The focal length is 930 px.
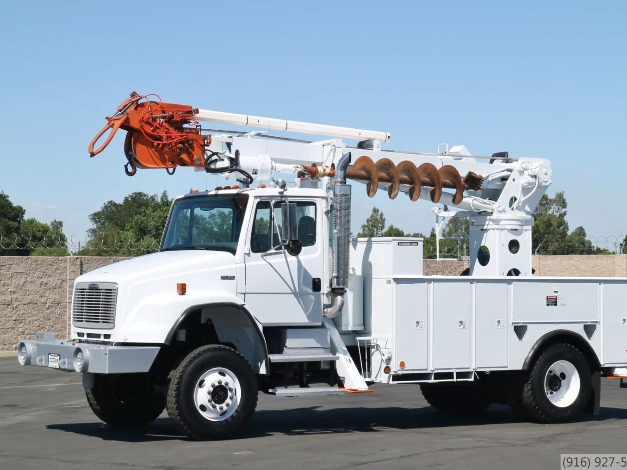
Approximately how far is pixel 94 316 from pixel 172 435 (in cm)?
178

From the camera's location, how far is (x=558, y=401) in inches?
508

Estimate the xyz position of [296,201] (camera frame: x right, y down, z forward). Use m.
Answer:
(-0.22, -0.44, 12.04)

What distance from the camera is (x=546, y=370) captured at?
12.7m

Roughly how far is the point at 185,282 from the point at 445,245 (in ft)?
72.2

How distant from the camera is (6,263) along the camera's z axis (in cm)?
2450

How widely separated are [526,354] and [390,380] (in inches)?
83.2

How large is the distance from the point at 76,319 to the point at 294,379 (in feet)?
9.33

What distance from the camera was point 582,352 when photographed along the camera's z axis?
1326cm

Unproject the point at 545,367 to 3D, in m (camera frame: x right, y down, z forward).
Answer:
(3.20, 1.82, 12.72)

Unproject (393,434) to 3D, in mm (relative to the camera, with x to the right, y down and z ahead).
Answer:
(998, 2493, 11587)

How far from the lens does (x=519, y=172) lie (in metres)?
14.8

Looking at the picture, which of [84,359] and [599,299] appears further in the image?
[599,299]

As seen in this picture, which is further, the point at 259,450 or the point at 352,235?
the point at 352,235

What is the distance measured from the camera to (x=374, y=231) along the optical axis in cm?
6528

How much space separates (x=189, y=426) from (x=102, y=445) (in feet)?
3.36

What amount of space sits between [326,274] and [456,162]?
3658 millimetres

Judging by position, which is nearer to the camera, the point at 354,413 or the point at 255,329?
the point at 255,329

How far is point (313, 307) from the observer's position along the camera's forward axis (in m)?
12.0

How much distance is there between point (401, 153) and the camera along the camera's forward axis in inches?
548

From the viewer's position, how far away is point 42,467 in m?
9.22
